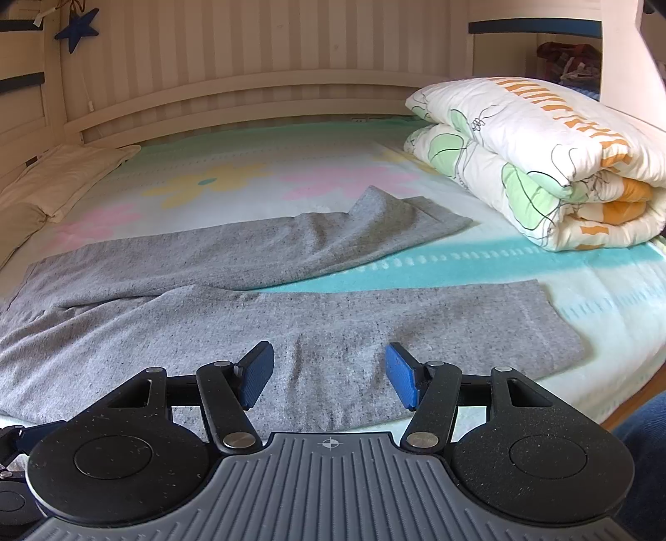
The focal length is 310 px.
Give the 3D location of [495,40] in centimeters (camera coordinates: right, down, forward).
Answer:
(83.1, -122.2, 103.5)

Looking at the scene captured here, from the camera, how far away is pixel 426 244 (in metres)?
0.419

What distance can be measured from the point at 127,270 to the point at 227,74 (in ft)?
3.454

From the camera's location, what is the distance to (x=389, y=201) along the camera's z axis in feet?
1.494

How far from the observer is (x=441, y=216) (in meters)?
0.478

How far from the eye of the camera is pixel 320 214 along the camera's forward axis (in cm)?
48.1

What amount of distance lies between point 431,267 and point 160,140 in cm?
127.2

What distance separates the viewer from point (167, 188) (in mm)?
683

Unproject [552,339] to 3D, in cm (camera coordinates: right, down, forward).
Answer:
(23.1, 5.8, 25.9)

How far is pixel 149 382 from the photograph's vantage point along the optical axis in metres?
0.077

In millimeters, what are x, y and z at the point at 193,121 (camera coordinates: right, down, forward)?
(-575, -678, 1081)

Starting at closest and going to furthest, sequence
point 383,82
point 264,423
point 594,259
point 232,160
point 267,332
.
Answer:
point 264,423 → point 267,332 → point 594,259 → point 232,160 → point 383,82

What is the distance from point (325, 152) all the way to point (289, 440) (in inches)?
34.26

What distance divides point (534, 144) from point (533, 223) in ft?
0.398

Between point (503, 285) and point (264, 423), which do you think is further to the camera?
point (503, 285)

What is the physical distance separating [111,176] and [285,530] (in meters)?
1.186

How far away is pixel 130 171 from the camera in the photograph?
85.2 centimetres

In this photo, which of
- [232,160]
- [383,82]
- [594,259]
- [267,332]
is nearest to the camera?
[267,332]

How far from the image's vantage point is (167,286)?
33.4 centimetres

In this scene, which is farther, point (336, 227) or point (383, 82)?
point (383, 82)

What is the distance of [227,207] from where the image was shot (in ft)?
1.829

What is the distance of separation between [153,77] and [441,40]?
129.2cm

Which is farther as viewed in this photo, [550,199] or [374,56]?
[374,56]
